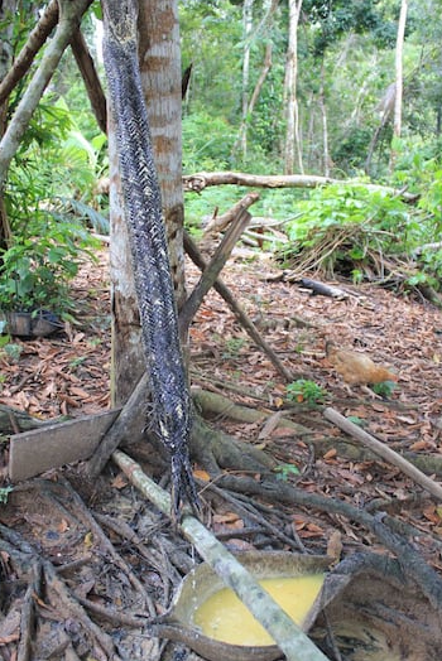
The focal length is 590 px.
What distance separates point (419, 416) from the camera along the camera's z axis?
11.7ft

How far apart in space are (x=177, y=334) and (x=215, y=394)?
1337 mm

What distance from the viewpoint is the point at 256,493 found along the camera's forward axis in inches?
103

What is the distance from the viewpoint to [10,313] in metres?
3.87

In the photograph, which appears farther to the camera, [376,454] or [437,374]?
[437,374]

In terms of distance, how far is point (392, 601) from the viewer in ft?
7.01

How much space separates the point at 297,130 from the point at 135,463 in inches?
573

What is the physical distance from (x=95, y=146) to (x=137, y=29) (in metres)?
6.70

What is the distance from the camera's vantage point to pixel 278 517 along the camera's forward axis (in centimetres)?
250

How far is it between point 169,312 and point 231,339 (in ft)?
8.05

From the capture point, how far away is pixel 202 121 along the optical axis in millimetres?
14112

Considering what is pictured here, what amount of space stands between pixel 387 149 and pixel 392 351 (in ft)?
45.3

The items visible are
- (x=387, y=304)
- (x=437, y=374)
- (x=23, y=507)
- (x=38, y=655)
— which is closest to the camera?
(x=38, y=655)

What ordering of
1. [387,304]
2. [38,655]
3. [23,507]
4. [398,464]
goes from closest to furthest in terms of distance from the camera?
[38,655]
[23,507]
[398,464]
[387,304]

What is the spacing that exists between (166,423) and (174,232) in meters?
1.00

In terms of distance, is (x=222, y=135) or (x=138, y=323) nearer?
(x=138, y=323)

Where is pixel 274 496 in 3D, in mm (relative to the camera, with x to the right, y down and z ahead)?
(236, 729, 2593)

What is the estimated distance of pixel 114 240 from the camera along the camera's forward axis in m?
2.59

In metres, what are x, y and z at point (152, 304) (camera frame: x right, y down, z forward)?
(-0.24, -0.09, 2.03)

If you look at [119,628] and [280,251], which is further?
[280,251]

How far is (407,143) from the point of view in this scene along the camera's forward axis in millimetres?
7728

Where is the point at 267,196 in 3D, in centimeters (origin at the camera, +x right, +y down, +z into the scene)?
(92, -268, 1178)

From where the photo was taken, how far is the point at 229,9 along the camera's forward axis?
593 inches
